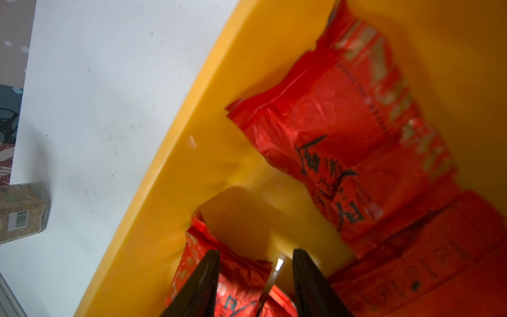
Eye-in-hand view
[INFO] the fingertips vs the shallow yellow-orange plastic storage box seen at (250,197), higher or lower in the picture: lower
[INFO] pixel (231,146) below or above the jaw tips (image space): above
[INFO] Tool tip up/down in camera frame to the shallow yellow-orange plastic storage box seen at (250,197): up
